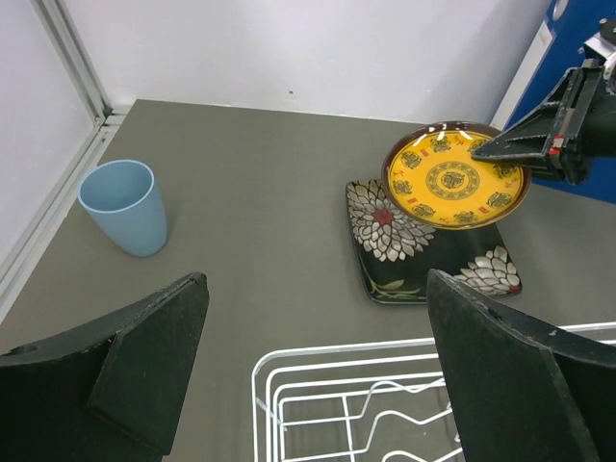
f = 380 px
Input: Imagine wiping the image blank with a sideways stroke beginning at the left border. Does the small yellow round dish at pixel (448, 190) vanish ahead of the centre point?
Output: no
Input: If something struck the small yellow round dish at pixel (448, 190) on its left as seen in the photo, would the small yellow round dish at pixel (448, 190) move toward the middle or the edge of the frame?
Output: the edge
